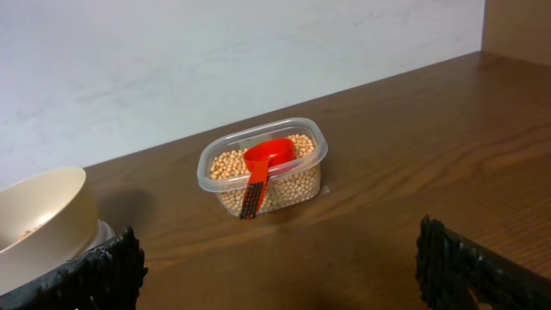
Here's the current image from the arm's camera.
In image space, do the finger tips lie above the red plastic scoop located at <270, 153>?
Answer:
no
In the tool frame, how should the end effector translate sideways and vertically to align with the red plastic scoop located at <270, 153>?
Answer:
0.5 cm to the left, 7.6 cm down
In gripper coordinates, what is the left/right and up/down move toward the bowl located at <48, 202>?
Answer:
30.5 cm to the left, 14.4 cm down
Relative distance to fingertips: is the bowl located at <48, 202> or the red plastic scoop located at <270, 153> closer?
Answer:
the red plastic scoop
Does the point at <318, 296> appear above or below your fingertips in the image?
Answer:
below
